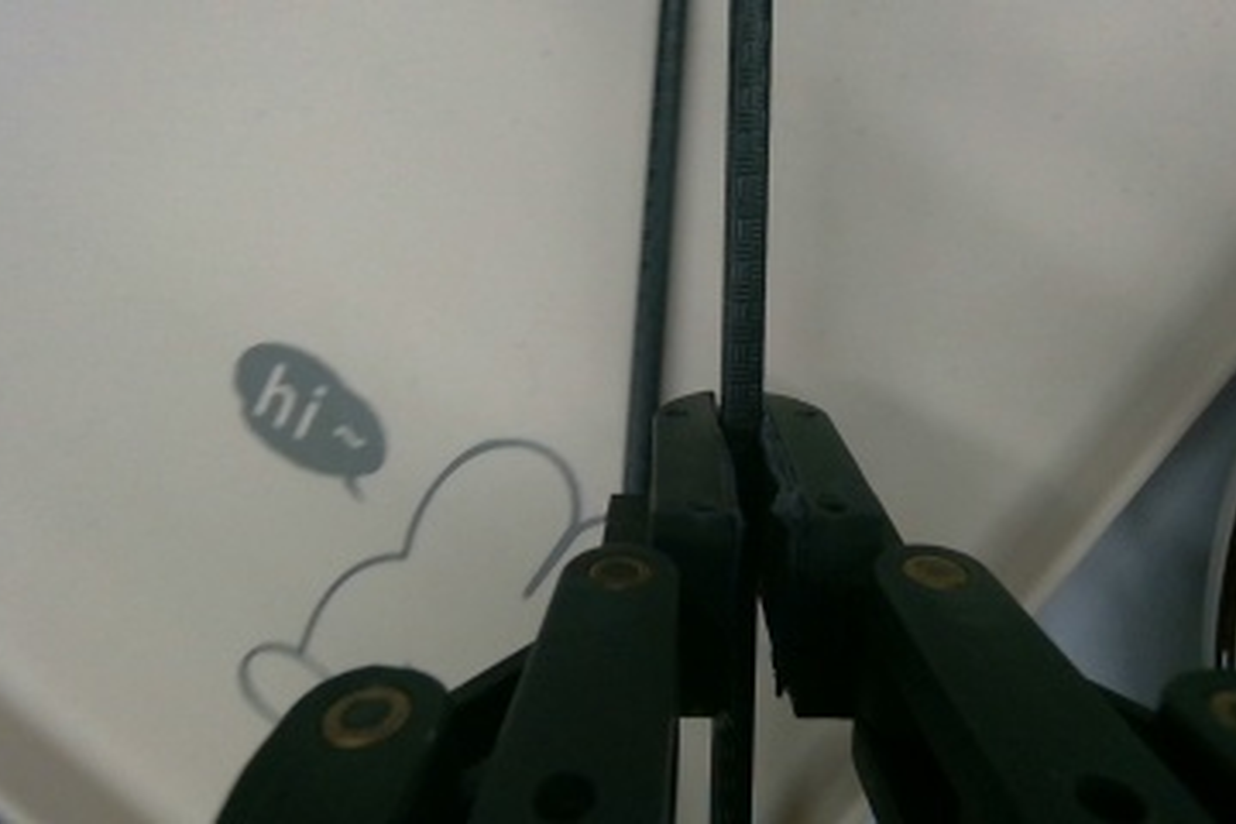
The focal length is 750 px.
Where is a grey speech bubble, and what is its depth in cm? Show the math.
Position in the image: (310, 420)
Endpoints: (239, 365), (379, 463)
Apparent size = √((379 − 239)² + (463 − 365)²) = 171 px
Physical size ≈ 3.2 cm
Depth = focal length × physical size / apparent size = 750 × 3.2 / 171 = 14.0 cm
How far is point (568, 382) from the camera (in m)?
0.127
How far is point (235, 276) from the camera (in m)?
0.134
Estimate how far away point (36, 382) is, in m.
0.139
